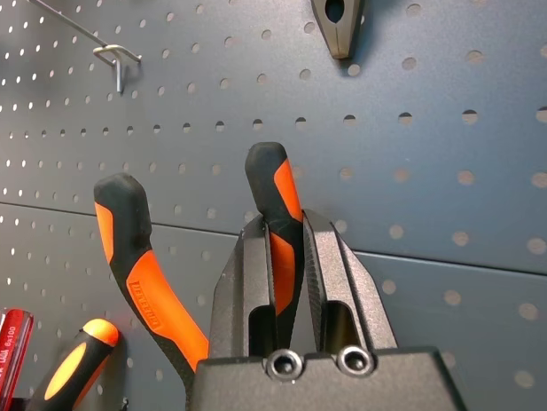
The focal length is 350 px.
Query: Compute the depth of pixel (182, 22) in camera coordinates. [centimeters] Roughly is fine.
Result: 21 cm
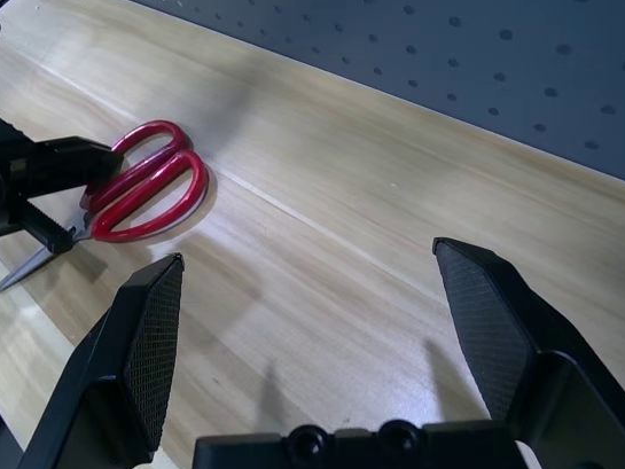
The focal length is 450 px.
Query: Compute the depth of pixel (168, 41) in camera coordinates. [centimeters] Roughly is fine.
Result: 34 cm
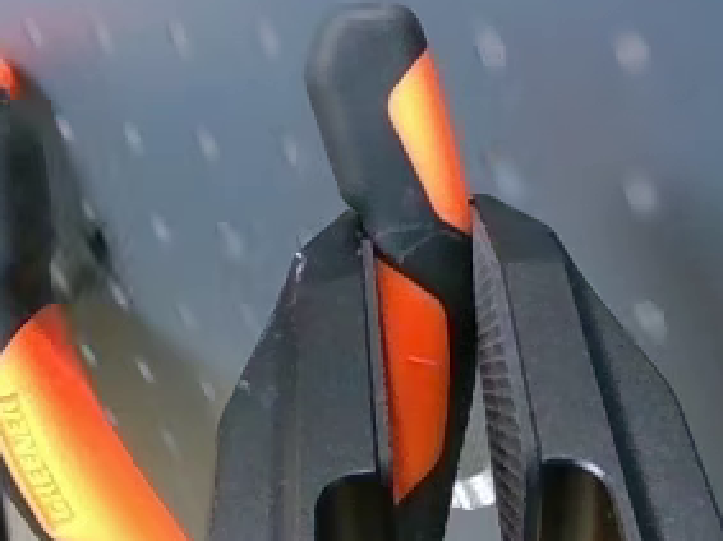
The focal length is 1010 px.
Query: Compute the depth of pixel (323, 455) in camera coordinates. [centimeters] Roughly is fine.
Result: 9 cm
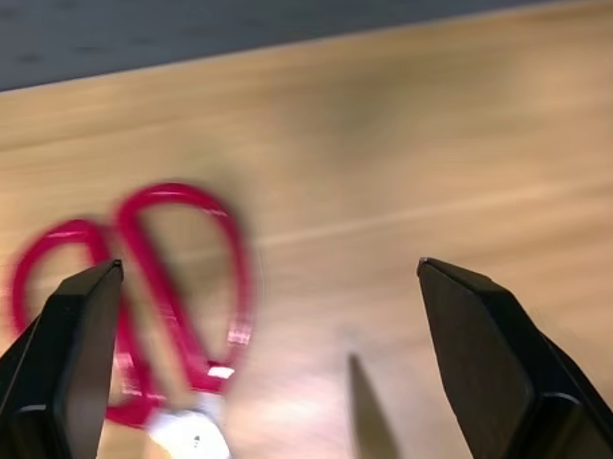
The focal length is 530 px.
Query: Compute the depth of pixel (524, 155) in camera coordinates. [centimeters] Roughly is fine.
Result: 22 cm
